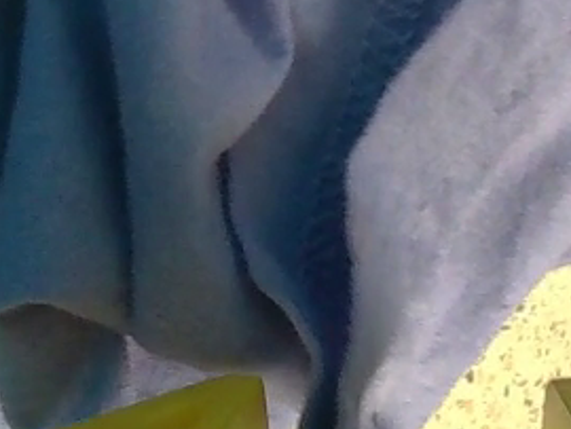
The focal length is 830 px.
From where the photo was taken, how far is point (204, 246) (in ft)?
0.331

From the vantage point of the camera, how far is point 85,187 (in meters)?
0.097

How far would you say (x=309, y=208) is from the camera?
10.2cm

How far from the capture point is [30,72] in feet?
0.311

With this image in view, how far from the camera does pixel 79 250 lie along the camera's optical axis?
0.098 meters

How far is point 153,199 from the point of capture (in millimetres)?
99

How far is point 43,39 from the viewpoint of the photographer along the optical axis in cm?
9.3

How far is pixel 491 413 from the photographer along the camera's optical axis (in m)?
0.208

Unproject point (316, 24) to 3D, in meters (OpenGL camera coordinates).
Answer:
(0.004, 0.023, -0.099)

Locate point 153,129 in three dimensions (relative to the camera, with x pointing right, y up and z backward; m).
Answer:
(-0.015, 0.010, -0.095)

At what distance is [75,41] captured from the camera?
0.094 metres

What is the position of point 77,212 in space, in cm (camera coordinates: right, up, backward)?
(-2.3, 0.1, -9.7)
